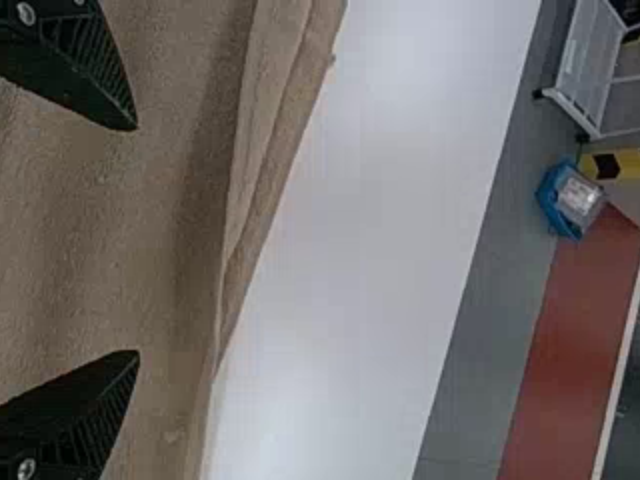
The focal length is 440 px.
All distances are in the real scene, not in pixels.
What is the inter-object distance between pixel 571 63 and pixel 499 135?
172.2 centimetres

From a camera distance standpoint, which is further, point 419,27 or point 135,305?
point 419,27

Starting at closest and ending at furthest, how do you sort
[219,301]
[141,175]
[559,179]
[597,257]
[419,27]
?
[141,175]
[219,301]
[419,27]
[559,179]
[597,257]

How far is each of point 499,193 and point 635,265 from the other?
1.275 meters

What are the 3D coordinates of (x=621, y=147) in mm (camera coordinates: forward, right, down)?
(1846, 1270, -393)

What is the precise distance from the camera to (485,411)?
172.7cm

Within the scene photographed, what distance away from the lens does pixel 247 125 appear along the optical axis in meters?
0.266

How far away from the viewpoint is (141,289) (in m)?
0.242

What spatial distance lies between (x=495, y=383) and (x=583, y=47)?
1.426 meters

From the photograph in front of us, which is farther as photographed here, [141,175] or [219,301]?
[219,301]

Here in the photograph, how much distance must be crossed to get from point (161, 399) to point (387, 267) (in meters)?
0.185

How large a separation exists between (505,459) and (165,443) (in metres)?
1.971

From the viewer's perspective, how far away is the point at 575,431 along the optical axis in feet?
7.027

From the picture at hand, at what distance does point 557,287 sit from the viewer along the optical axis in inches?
77.23

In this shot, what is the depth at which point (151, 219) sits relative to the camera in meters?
0.243

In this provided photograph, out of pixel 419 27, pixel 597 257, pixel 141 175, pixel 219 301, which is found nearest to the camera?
pixel 141 175

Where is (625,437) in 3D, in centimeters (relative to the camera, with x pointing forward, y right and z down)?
(246.4, 171.4, 110.9)

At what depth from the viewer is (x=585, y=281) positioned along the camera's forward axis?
2.099 m

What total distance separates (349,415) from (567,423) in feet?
7.328

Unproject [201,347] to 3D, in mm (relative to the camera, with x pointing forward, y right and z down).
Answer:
(264, -73, 66)

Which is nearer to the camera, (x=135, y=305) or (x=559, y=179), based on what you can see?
(x=135, y=305)

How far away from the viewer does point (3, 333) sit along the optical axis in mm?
209

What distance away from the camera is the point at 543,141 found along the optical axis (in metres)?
1.823
